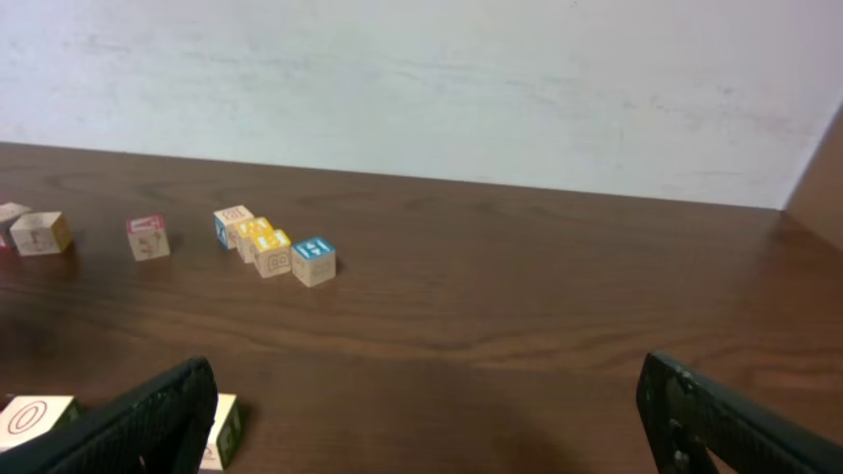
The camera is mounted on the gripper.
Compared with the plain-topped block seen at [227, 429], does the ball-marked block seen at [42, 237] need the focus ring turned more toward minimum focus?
No

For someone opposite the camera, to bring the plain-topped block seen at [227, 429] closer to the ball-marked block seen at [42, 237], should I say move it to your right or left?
Right

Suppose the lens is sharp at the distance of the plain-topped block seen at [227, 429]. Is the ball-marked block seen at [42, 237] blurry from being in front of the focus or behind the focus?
Behind the focus

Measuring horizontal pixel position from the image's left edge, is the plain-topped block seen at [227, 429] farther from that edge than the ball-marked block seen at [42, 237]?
Yes

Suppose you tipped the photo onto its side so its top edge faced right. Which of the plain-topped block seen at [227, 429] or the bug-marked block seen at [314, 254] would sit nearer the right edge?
The bug-marked block

